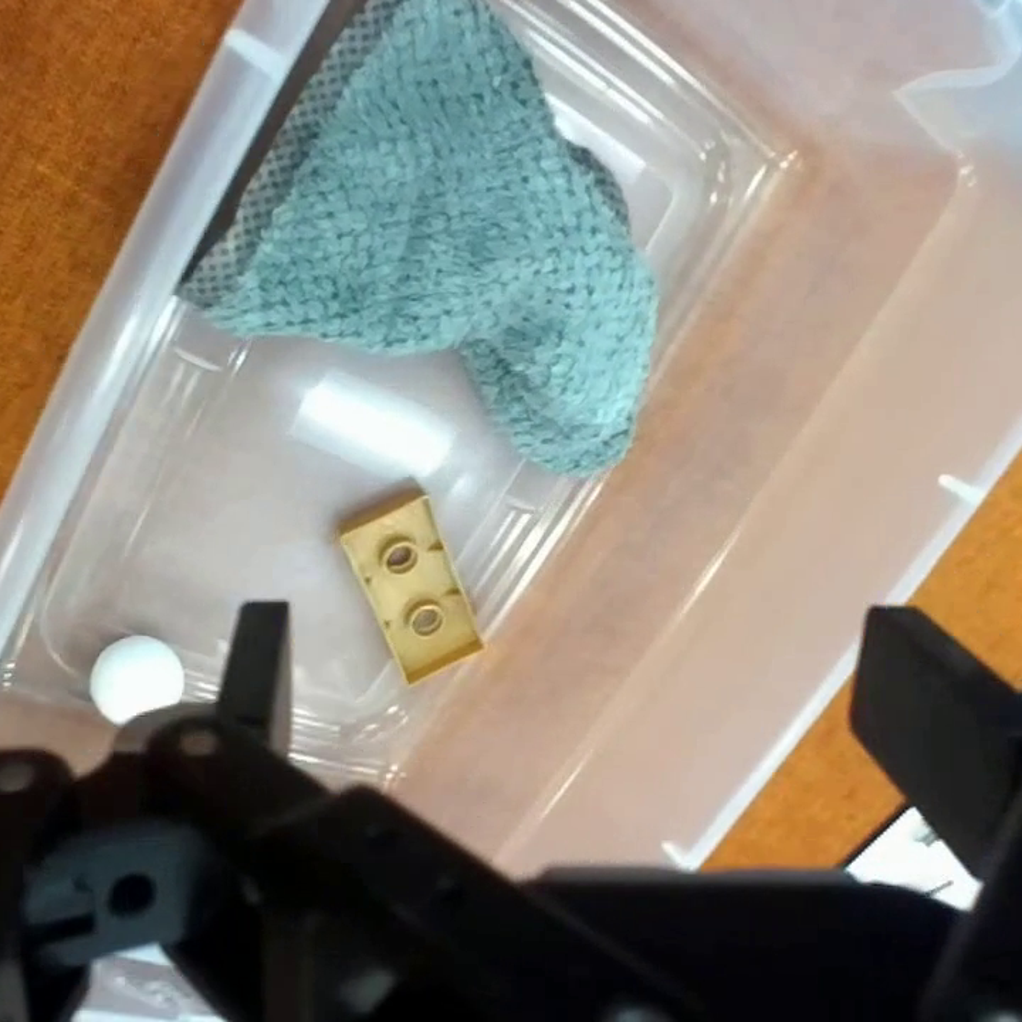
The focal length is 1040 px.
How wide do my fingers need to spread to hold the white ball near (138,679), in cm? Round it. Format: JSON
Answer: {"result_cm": 4}
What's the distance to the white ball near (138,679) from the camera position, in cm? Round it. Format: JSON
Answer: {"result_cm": 42}
